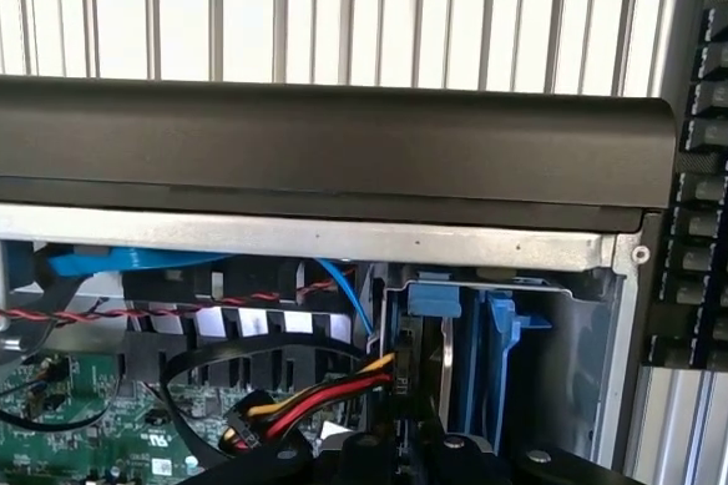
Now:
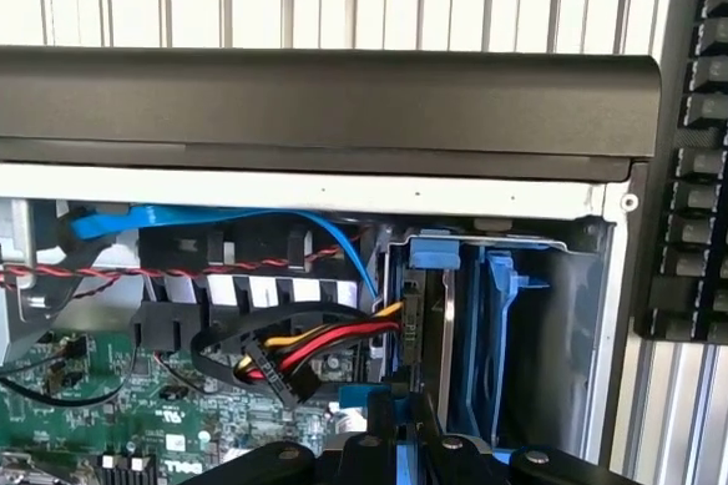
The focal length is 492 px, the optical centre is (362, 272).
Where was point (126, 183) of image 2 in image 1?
[106, 226]
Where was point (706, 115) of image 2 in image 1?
[708, 141]
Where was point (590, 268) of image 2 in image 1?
[594, 311]
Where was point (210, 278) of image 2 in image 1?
[197, 313]
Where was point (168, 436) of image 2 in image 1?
[154, 461]
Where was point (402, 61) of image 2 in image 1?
[400, 100]
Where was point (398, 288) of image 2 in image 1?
[393, 335]
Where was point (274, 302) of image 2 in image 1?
[265, 331]
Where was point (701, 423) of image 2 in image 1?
[697, 448]
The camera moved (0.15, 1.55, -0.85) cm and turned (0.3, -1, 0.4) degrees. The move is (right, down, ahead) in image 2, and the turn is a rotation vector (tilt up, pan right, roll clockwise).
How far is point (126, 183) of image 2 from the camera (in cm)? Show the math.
Same point in image 1: (106, 226)
Lens distortion: small
Without the rotation = (106, 226) rotated by (-0.3, 1, -0.4) degrees = (117, 231)
Disparity in y = 231 - 183 = 48 px
Pixels from centre = 231 - 272 = -41 px
Depth = (focal length * move down - pixels from centre * move ahead) / disparity = (492 * 1.55 - (-41) * (-0.85)) / 48 = (762.6 - 34.85) / 48 = 727.75 / 48 = 15.2 cm
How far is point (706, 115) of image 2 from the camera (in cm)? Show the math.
Same point in image 1: (708, 141)
Lens distortion: small
Without the rotation = (708, 141) rotated by (-0.3, 1, -0.4) degrees = (720, 140)
Disparity in y = 140 - 115 = 25 px
Pixels from centre = 140 - 272 = -132 px
Depth = (focal length * move down - pixels from centre * move ahead) / disparity = (492 * 1.55 - (-132) * (-0.85)) / 25 = (762.6 - 112.2) / 25 = 650.4 / 25 = 26.0 cm
